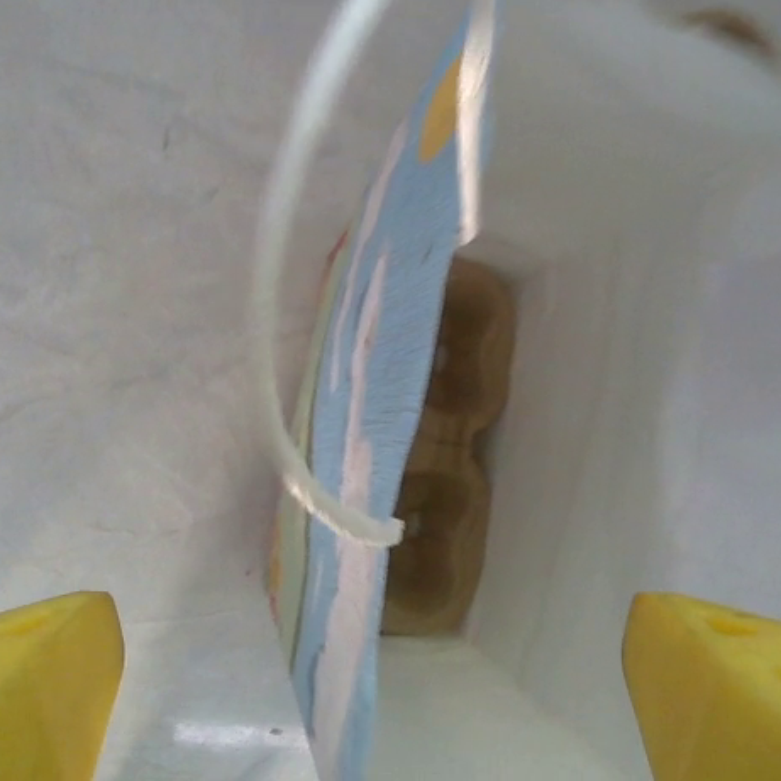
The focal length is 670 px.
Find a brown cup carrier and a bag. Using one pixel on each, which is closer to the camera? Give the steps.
Brown cup carrier: pixel (443, 505), depth ≈ 38.8 cm
Bag: pixel (685, 214), depth ≈ 24.2 cm
Compare the depths: 24.2 < 38.8
Closer: bag
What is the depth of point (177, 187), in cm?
40.1
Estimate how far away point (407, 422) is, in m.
0.15
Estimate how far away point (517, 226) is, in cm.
33.1
